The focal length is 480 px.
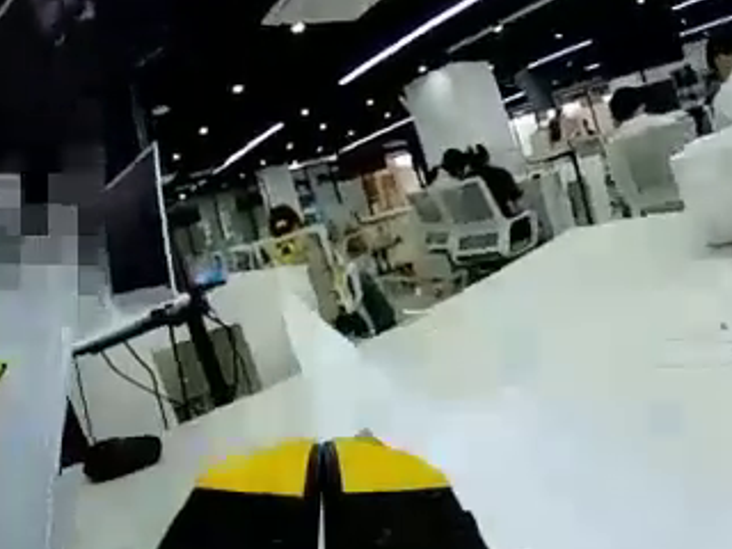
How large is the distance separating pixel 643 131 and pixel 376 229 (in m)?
3.199

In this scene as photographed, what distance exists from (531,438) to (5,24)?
1.146 metres

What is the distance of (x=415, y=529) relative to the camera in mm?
76

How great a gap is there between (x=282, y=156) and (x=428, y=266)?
6.213 feet

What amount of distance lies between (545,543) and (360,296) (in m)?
2.852

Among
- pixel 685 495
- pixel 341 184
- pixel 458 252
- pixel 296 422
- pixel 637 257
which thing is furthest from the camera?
pixel 341 184

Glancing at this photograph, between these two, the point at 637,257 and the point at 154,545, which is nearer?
the point at 154,545

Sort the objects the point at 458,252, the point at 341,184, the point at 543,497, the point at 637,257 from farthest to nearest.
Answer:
the point at 341,184, the point at 458,252, the point at 637,257, the point at 543,497

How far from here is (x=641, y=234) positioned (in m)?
0.830

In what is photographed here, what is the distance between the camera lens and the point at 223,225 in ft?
15.685

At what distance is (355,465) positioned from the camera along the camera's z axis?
0.324ft

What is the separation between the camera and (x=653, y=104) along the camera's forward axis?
8.055ft

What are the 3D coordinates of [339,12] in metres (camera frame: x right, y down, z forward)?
(-0.181, -2.114, 3.487)

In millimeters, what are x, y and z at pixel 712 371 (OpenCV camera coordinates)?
(286, 87, 316)

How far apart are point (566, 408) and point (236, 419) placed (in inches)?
14.85

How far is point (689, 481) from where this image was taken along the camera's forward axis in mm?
220

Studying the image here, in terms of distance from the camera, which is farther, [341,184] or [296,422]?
[341,184]

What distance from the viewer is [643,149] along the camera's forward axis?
206.7 cm

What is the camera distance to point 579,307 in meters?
0.586

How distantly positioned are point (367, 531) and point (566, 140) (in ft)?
12.212

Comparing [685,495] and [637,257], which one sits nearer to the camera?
[685,495]

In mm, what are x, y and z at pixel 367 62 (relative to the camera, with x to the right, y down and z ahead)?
(43, -2319, 4942)

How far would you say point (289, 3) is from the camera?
310.0 cm
